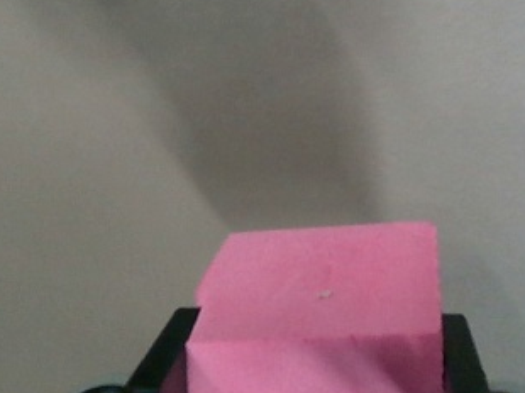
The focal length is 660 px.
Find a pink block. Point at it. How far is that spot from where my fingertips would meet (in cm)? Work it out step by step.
Where the fingertips would meet: at (319, 365), depth ≈ 16.4 cm
Pink block: at (315, 343), depth ≈ 13.4 cm
Forward = object depth − fingertip depth = 13.4 − 16.4 = -3.0 cm
Right of the fingertips ≈ 0.1 cm
Down from the fingertips ≈ -1.6 cm
Straight-line distance = √(forward² + right² + down²) = √((-3.0)² + 0.1² + (-1.6)²) = 3.4 cm
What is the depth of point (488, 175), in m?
0.251
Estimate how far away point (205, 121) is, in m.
0.262
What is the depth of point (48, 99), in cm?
27.0
